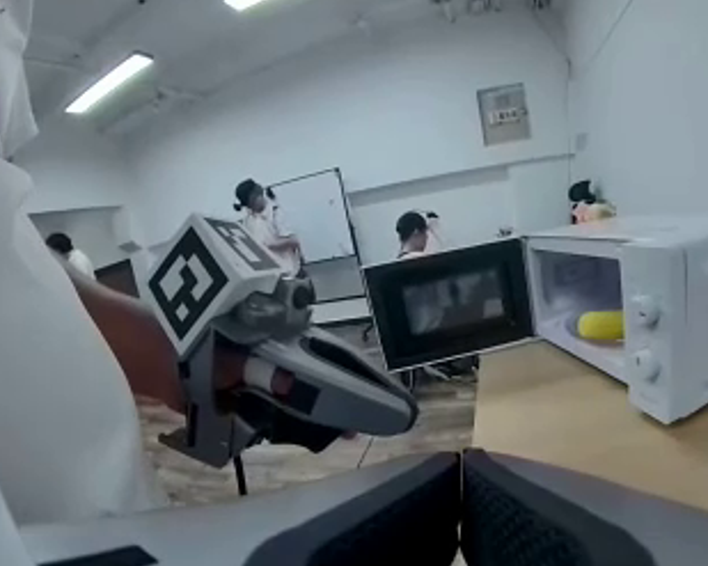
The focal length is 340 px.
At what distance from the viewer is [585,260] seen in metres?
0.688

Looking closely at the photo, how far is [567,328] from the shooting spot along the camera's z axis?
0.602 m

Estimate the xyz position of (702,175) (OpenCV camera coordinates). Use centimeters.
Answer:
(141.8, -47.2, 93.5)

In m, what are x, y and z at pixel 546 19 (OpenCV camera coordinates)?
(1.638, -2.541, 2.434)

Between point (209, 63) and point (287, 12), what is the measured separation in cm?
111.3

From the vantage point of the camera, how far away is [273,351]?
21.8 cm

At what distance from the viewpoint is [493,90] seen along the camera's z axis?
108.81 inches

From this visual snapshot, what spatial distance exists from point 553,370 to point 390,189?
293.1 centimetres

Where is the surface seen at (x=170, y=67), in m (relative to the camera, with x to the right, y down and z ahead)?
(-2.072, -2.213, 3.369)

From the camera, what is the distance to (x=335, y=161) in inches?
134.71

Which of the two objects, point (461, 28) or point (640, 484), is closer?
point (640, 484)

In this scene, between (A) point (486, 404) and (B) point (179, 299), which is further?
(A) point (486, 404)

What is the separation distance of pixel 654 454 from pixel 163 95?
16.224 ft

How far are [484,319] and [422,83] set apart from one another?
3010 millimetres

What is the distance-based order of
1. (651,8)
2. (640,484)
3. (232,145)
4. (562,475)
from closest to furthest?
(562,475) → (640,484) → (651,8) → (232,145)

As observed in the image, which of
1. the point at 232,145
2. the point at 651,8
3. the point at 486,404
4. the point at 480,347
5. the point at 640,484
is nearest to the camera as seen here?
the point at 640,484

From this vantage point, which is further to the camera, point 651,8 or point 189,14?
point 189,14

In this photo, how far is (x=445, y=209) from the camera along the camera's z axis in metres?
3.149

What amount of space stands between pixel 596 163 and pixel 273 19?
10.362 feet

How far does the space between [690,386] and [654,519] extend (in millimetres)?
437

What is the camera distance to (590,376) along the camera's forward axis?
1.640ft

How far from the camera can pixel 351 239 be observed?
11.297 feet

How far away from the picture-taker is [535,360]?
626 millimetres
